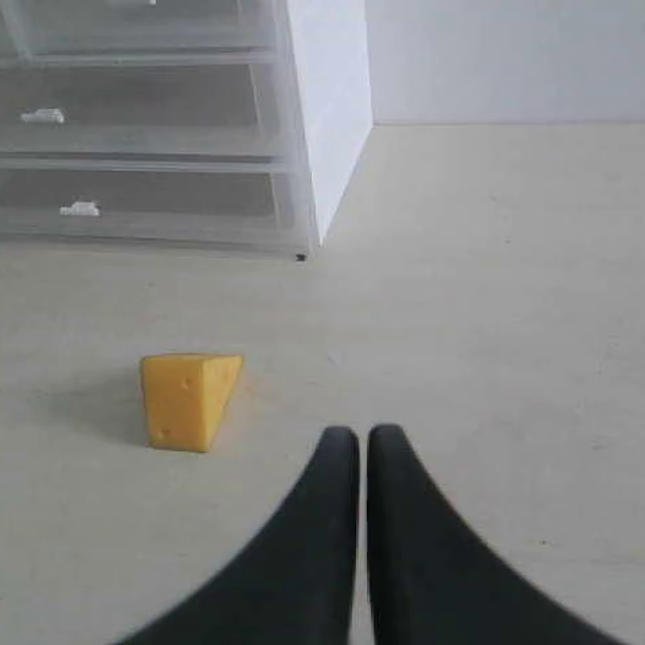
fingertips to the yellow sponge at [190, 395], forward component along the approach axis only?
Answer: 7.8 inches.
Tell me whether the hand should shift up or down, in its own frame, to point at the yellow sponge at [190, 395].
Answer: Down.
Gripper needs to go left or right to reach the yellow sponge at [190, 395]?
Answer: Left.
